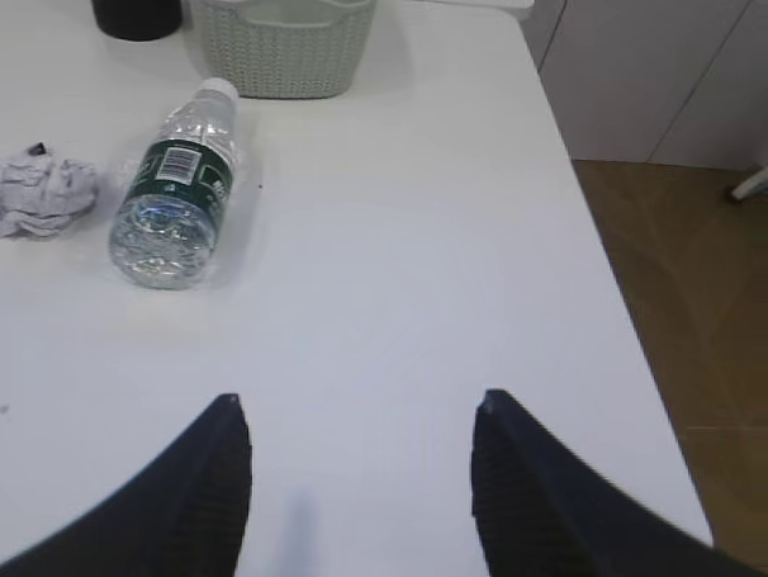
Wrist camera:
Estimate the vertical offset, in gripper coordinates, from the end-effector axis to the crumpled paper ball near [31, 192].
The gripper should go 38 millimeters down.
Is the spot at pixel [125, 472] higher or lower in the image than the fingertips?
In the image, the spot at pixel [125, 472] appears lower than the fingertips.
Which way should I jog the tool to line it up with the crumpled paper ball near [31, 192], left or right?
Going by the photo, left.
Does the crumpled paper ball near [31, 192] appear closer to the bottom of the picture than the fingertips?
No.
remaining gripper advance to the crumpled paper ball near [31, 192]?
282 millimeters.
